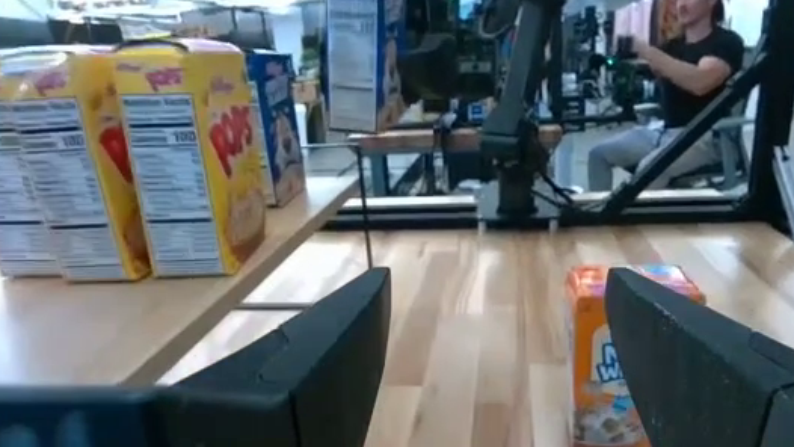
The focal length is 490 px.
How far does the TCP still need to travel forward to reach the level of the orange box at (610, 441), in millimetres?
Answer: 146 millimetres.
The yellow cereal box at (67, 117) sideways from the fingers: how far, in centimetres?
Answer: 20.6 centimetres to the left.
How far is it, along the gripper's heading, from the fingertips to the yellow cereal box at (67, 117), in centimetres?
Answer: 14.3 centimetres.
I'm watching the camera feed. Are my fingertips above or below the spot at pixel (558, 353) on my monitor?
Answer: Above.
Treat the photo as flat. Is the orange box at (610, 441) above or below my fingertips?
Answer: Below.
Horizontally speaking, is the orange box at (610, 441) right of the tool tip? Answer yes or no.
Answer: Yes.
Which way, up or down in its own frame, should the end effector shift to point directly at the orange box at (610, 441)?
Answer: Down.
